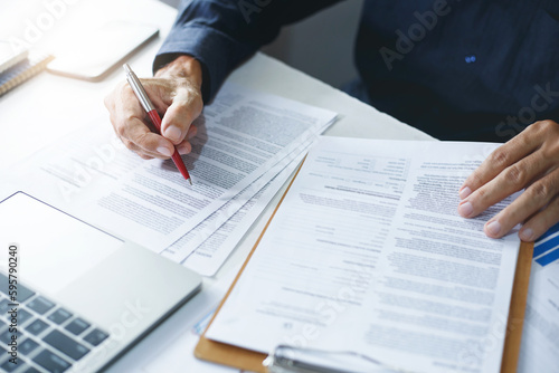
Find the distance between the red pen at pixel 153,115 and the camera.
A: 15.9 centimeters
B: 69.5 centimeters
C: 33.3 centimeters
B
